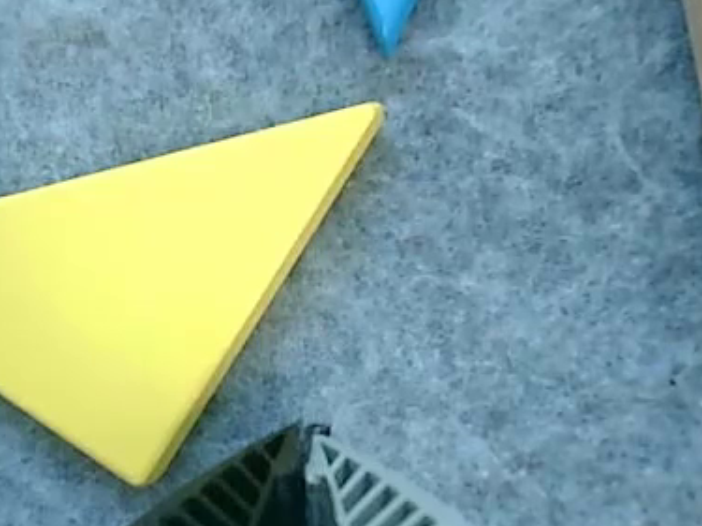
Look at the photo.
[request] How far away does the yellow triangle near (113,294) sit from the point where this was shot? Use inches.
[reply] 4.9
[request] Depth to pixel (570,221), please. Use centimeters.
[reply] 12.8
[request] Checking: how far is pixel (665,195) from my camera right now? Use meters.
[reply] 0.127
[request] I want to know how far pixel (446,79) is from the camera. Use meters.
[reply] 0.132
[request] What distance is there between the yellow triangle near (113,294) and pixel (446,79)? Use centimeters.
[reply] 6.0
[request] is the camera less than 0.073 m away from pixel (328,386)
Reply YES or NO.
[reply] NO
